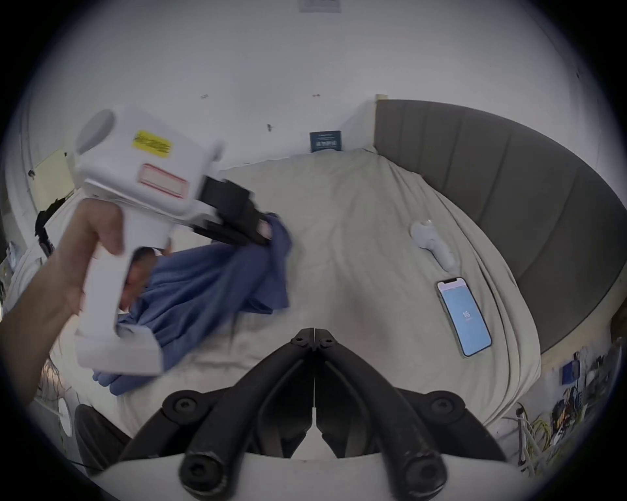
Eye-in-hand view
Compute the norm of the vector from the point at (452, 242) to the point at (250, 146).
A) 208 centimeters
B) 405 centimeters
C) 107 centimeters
C
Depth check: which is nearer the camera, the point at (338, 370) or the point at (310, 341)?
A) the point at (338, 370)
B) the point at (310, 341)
A
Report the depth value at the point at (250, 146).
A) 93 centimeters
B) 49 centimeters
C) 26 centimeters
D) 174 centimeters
A
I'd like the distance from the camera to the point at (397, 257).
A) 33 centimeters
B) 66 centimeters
A
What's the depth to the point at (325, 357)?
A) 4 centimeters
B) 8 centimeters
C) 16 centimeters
B
